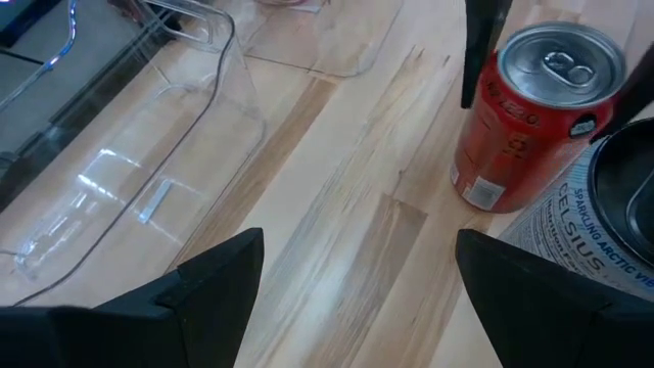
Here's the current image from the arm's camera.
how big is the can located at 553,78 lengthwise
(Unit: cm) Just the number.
12.3
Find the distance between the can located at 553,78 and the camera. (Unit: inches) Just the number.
6.1
